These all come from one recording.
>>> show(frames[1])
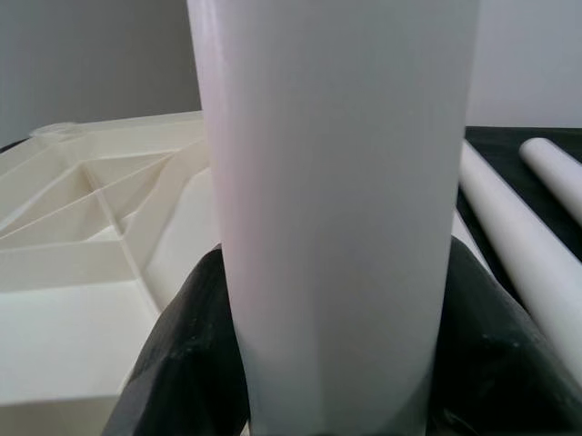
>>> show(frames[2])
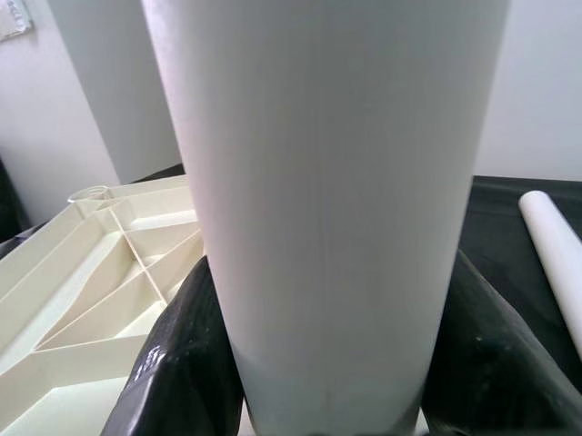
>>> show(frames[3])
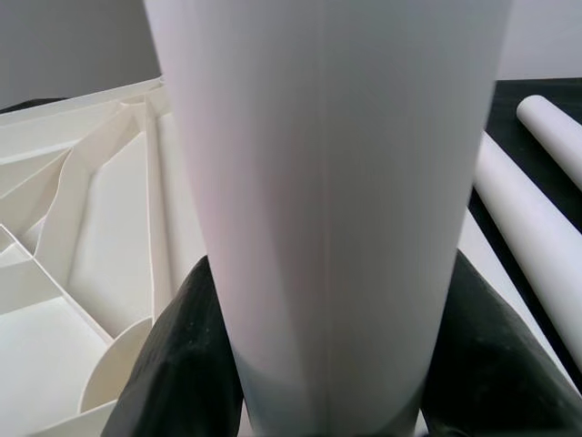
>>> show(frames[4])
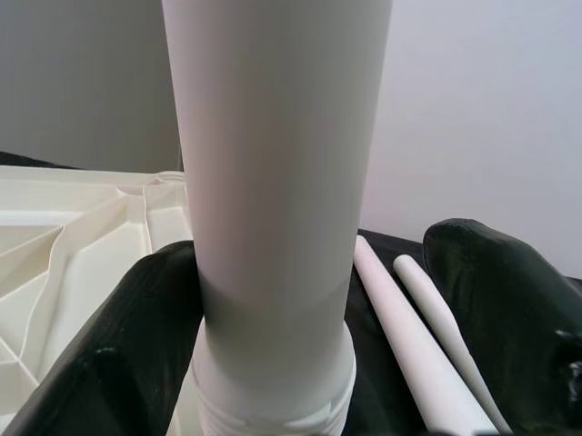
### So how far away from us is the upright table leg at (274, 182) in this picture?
63 mm.

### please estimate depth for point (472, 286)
79 mm.

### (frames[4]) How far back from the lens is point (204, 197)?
71 mm.

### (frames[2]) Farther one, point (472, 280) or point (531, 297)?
Point (531, 297).

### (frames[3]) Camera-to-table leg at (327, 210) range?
54 mm.

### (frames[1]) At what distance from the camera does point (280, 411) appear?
60 mm.

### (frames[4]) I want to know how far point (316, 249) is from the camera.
70 mm.

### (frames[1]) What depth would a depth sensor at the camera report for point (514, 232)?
224 mm.

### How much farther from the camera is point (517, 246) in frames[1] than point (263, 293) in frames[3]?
161 mm.

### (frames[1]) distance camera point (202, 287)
65 mm.

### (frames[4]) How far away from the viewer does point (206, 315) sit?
86 mm.

